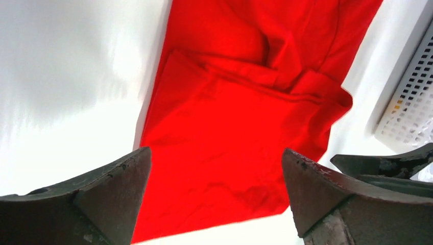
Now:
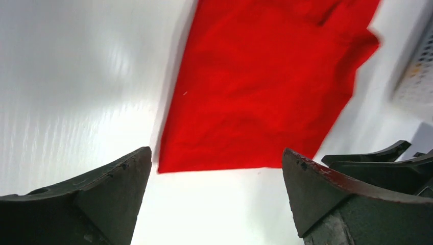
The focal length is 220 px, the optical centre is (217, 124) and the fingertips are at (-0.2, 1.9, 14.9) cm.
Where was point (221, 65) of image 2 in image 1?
[184, 140]
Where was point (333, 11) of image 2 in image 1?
[302, 77]
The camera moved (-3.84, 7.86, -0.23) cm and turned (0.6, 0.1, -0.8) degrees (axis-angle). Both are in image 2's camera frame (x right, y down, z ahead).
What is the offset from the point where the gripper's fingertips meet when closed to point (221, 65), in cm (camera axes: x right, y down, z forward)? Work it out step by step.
Same point in image 1: (184, 140)
Lens distortion: small
With the camera's turn undone = (184, 140) rotated by (-0.6, -0.1, 0.8) degrees = (183, 142)
Disparity in y = 142 - 65 = 77 px
Pixels from centre = 142 - 124 = 18 px
Depth = (focal length * move down - pixels from centre * move ahead) / disparity = (220 * 7.86 - 18 * (-0.23)) / 77 = (1729.2 - (-4.14)) / 77 = 1733.34 / 77 = 22.5 cm
Right of the camera = (x - centre x) * depth / focal length = (221 - 217) * 22.5 / 220 = 0.4 cm
Down from the camera = (y - centre y) * depth / focal length = (65 - 124) * 22.5 / 220 = -6.0 cm
Offset = (right, down, depth) - fingertips = (0.4, -6.0, 22.5) - (-0.2, 1.9, 14.9) = (0.6, -7.9, 7.6) cm
Would closing now pinch that exact spot? no
